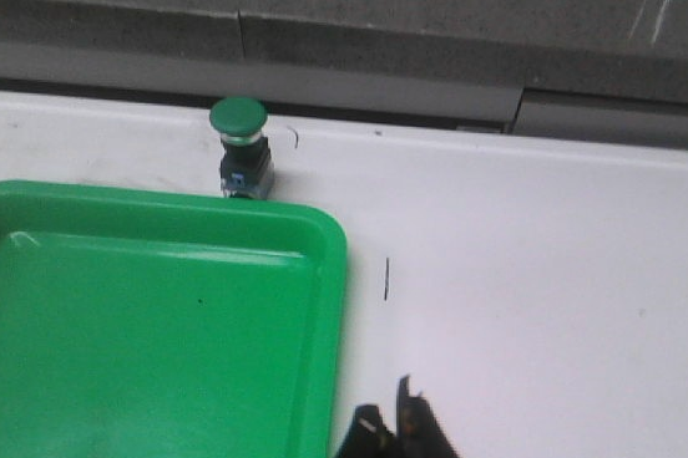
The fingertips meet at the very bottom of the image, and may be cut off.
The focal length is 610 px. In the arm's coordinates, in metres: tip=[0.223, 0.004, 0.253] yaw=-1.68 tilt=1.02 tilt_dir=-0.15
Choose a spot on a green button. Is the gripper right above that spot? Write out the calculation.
Green button: at (238, 116)
Going straight down, the gripper lands: below the picture
Gap right in the picture ≈ -0.090 m
Gap up in the picture ≈ 0.293 m
Picture right, in the arm's axes = (cos(yaw), sin(yaw)) = (cos(-1.68), sin(-1.68)) = (-0.109, -0.994)
Picture up, in the arm's axes = (-sin(yaw), cos(yaw)) = (0.994, -0.109)
Move = gap right * picture right + gap up * picture up = -0.090 * (-0.109, -0.994) + 0.293 * (0.994, -0.109) = (0.301, 0.058) m
Goal = tip + move = (0.223, 0.004) + (0.301, 0.058) = (0.524, 0.062) m
Distance to move = sqrt(0.301^2 + 0.058^2) = 0.307 m
Lined up (within 0.02 m)? 0.307 >= 0.02, so no
